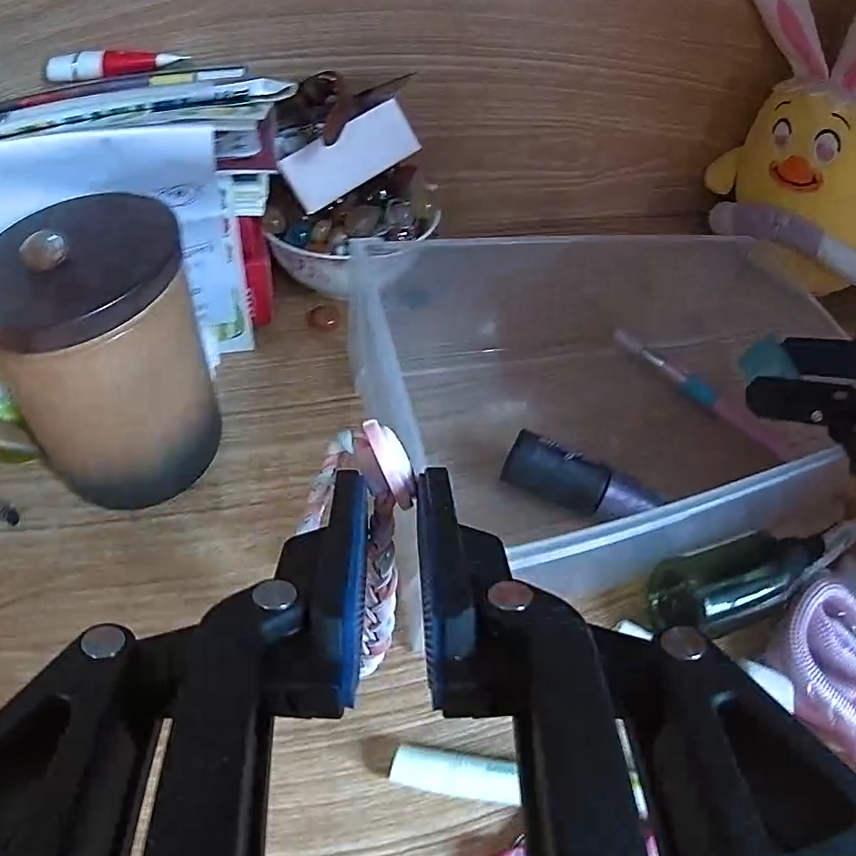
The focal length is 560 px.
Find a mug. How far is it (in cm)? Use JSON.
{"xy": [104, 351], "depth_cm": 16.5}
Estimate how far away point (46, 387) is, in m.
0.164
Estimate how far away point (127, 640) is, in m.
0.063
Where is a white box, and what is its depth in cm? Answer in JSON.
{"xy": [351, 153], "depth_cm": 28.2}
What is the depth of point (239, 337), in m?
0.299
